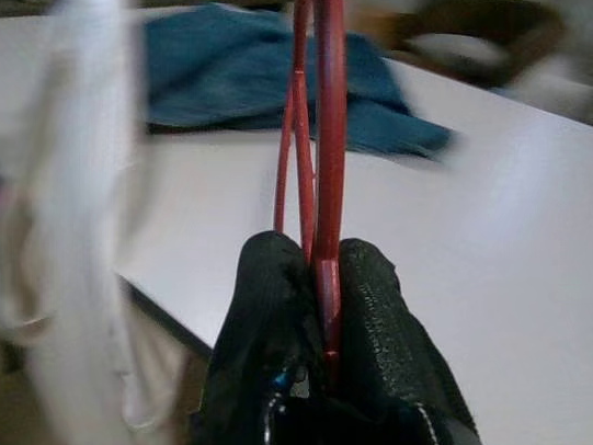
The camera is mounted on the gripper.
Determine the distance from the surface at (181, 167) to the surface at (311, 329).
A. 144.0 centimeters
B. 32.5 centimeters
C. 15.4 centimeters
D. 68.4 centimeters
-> B
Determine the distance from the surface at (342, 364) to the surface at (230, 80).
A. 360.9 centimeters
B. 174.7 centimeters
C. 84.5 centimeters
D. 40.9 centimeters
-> D
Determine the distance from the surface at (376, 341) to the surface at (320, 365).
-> 0.9 centimeters
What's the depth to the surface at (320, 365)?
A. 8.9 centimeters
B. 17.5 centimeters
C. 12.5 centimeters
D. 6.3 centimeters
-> D
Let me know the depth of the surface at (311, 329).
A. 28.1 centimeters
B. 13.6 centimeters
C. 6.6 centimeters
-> C
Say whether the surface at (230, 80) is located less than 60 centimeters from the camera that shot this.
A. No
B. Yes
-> B
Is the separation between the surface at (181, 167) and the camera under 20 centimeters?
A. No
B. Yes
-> A
